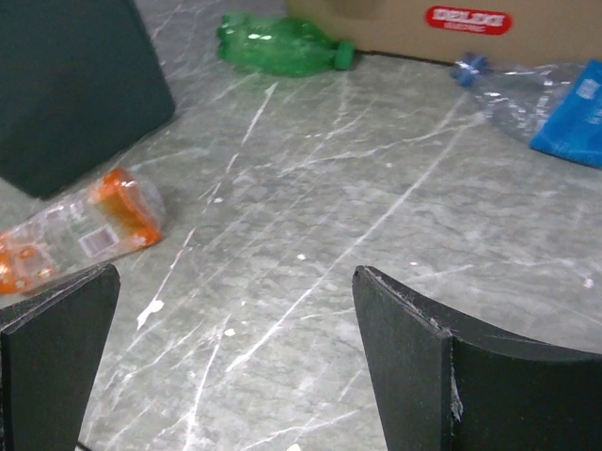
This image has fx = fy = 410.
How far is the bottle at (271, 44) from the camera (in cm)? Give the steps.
Actual span ≈ 15.5 cm
Edge pixels: (220, 40), (353, 52)
Span in the image = sqrt((353 - 220)^2 + (52 - 40)^2) = 134 px
Distance = focal length * actual span / span in the image = 410 * 15.5 / 134 = 47.4 cm
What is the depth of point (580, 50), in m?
0.36
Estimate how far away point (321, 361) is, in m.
0.33
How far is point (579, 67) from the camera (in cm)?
36.8
